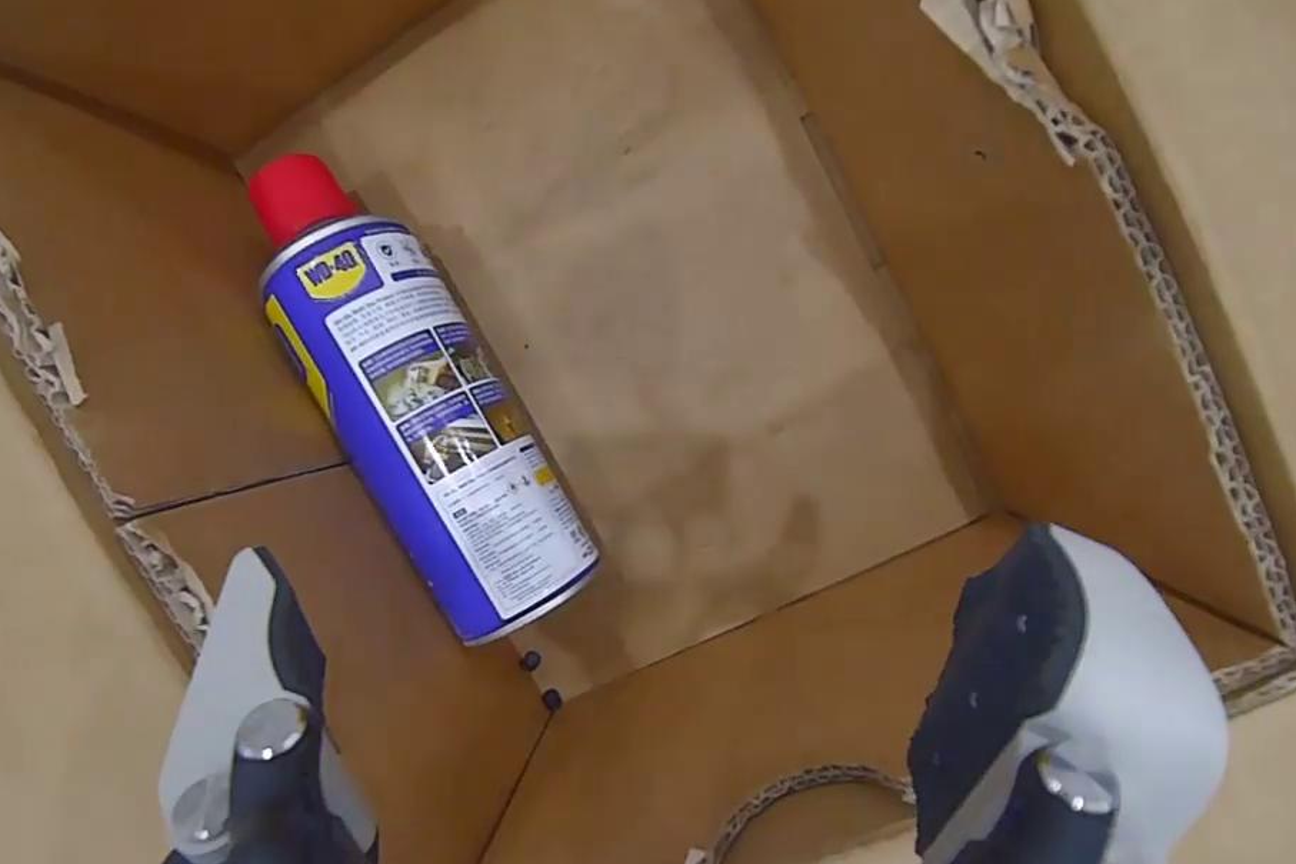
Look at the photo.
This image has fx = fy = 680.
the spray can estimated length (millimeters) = 195
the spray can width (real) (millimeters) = 63
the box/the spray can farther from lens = spray can
